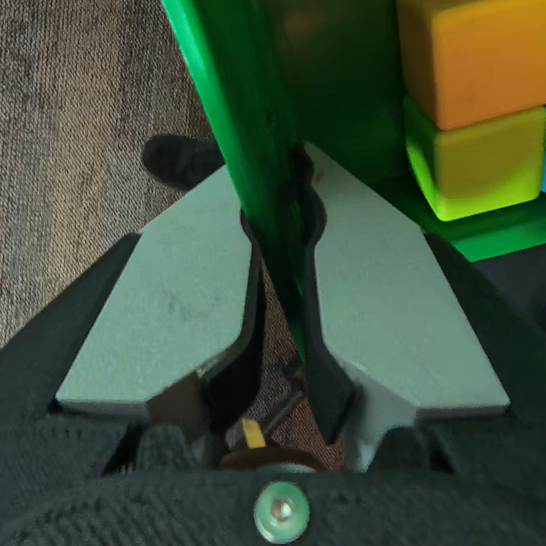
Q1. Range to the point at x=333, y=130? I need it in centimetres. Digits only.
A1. 17.8

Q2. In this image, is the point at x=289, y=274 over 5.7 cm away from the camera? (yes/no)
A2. yes

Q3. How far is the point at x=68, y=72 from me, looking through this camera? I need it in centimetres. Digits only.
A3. 88.6

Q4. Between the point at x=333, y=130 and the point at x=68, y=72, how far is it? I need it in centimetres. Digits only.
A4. 90.2

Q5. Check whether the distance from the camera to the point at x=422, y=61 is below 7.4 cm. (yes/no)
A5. no

